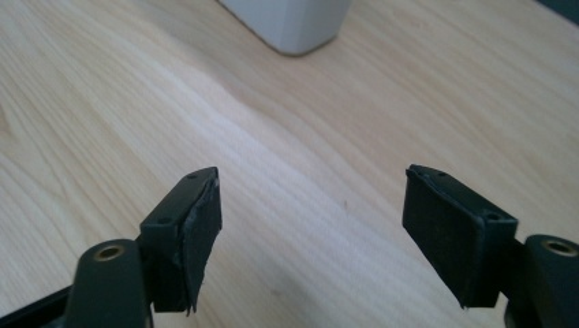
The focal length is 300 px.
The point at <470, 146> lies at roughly 8 in from the camera.
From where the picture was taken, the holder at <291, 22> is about 8 in away.
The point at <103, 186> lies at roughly 6 in from the camera.
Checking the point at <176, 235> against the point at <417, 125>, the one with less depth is the point at <176, 235>.
